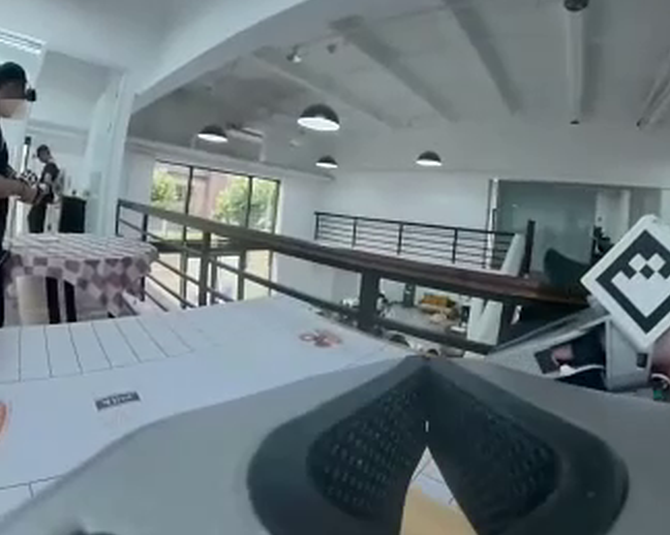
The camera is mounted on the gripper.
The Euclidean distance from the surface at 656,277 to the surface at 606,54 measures four hundred ninety-four centimetres.
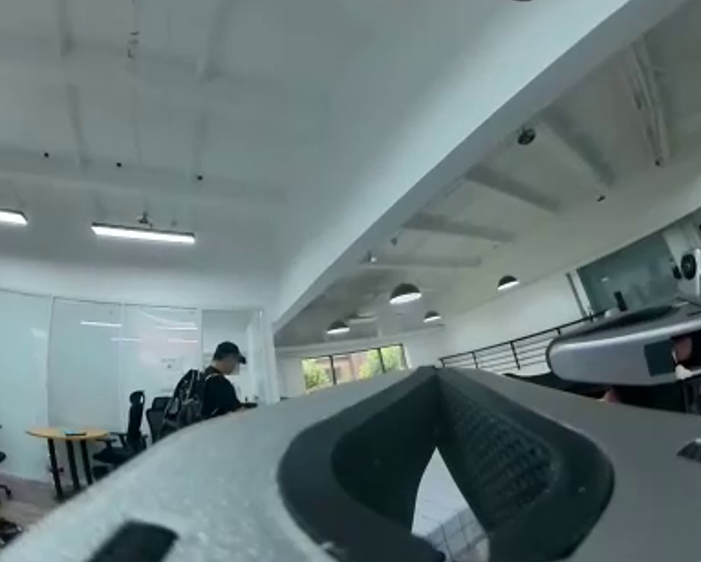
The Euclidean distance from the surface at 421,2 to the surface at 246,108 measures two hundred one centimetres.
